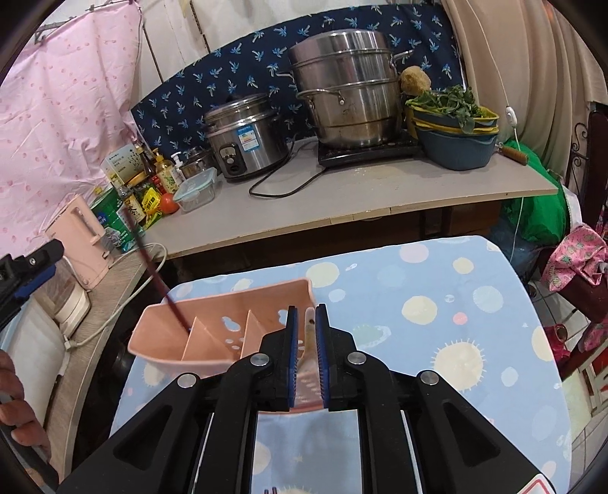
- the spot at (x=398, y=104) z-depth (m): 0.496
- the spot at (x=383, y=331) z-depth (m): 0.270
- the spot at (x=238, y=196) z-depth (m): 0.642
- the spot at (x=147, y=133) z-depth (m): 0.851
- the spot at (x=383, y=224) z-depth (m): 0.547
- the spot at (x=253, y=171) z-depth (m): 0.686
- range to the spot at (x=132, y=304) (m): 0.500
